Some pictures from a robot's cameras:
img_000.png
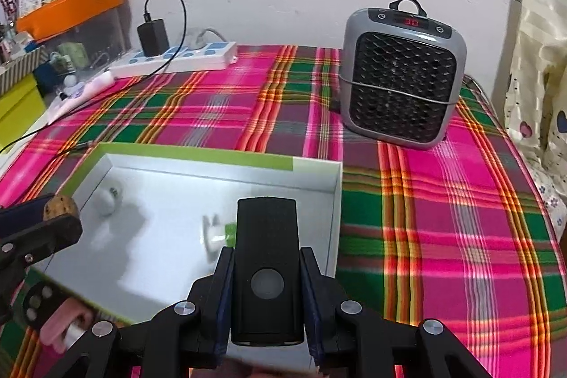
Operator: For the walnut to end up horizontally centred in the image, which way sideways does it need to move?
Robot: Right.
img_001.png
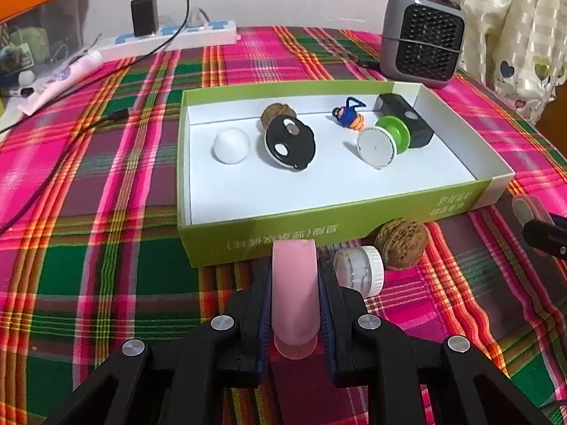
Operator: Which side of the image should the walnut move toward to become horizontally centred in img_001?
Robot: Left.
